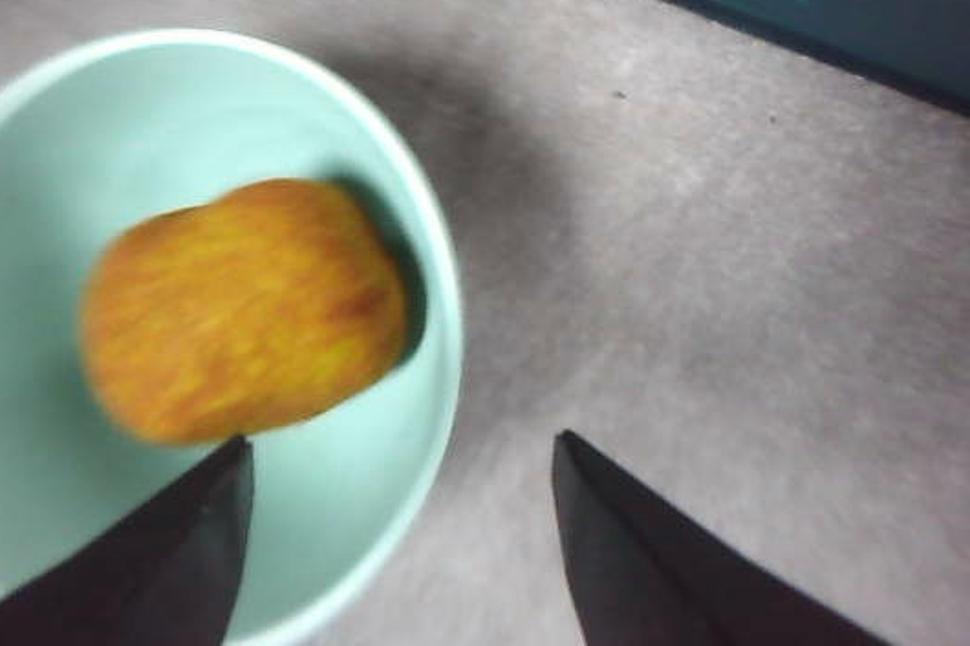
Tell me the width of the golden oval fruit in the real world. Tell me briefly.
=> About 0.049 m, judging by the image.
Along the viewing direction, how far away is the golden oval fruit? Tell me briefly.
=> Close to 0.162 m.
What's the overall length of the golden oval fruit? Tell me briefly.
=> 0.069 m, roughly.
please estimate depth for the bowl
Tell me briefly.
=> Somewhere near 0.188 m.
